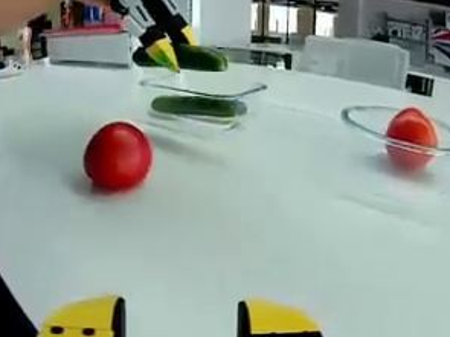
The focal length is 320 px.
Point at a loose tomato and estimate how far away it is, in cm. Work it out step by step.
Pixel: (118, 156)
Opposite edges: (91, 184), (143, 133)
Size in pixels = √((143 − 91)² + (184 − 133)²) = 73 px
Real size ≈ 7.3 cm
Distance from the camera = focal length × real size / size in pixels = 320 × 7.3 / 73 = 32.0 cm
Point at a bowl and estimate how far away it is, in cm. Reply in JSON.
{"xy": [408, 133], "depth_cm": 32.7}
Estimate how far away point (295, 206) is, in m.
0.29
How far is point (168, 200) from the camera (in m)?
0.30
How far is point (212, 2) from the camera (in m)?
3.16
